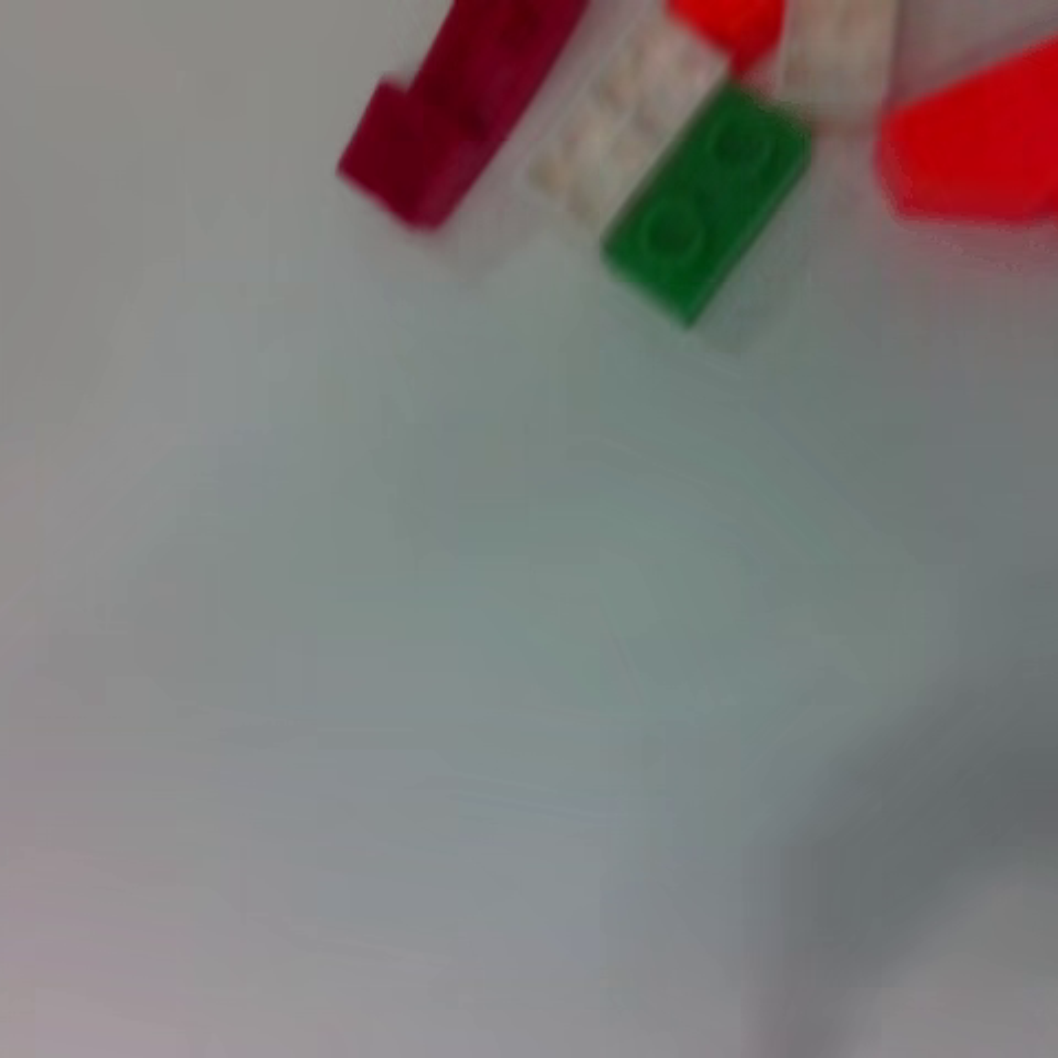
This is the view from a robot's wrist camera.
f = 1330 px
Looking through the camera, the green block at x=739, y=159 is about 19.8 cm away.
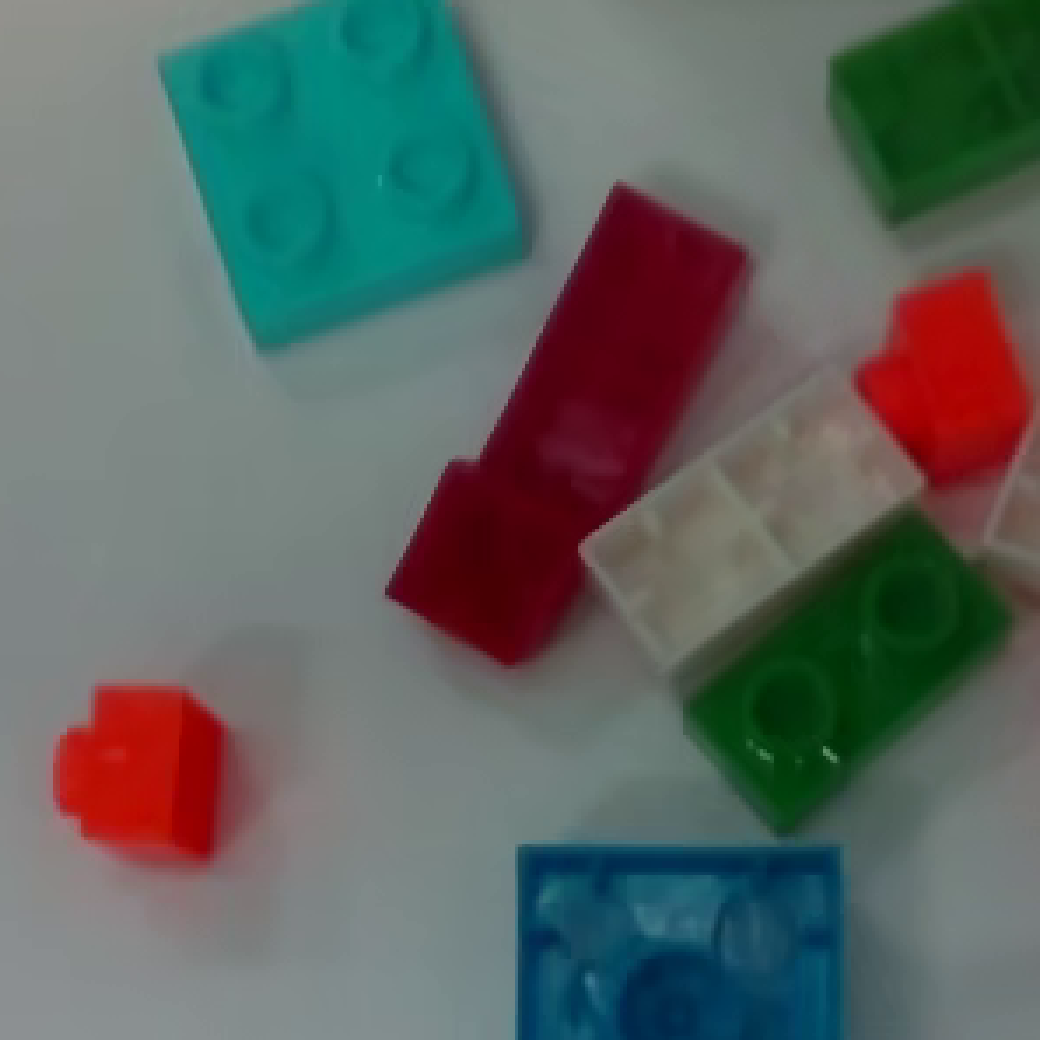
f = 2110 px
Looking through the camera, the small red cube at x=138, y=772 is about 20.7 cm away.
